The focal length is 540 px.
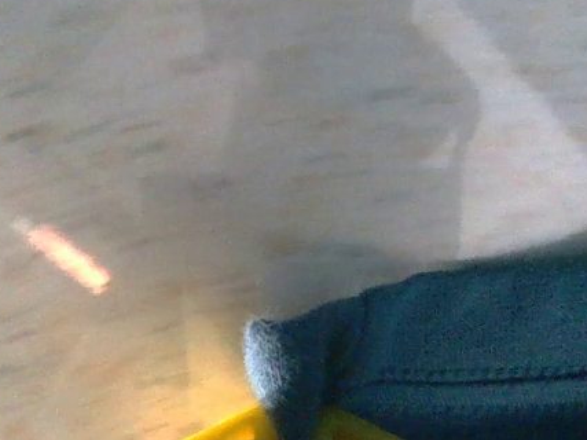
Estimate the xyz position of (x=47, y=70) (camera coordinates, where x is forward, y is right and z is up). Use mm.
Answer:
(76, -35, 21)

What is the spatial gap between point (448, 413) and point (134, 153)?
64mm

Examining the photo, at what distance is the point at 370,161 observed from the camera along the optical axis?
0.079 meters

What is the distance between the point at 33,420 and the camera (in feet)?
0.311

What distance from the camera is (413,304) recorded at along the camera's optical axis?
8.2 cm

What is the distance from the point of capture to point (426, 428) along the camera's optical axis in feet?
0.283

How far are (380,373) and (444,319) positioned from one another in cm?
1.3

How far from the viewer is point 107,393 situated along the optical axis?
0.093 metres

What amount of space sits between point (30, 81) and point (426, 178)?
0.192ft

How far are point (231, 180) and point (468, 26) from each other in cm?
3.9

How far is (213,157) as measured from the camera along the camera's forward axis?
79 mm

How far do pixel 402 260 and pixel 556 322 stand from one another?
0.99 inches

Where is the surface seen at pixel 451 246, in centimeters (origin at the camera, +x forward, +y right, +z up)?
(8.3, 2.4, -0.4)

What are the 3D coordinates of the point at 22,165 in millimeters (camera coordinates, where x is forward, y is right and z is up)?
(80, -41, 8)

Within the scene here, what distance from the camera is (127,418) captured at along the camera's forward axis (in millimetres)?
94

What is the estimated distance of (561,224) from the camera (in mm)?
81

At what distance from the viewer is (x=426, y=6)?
0.072 m
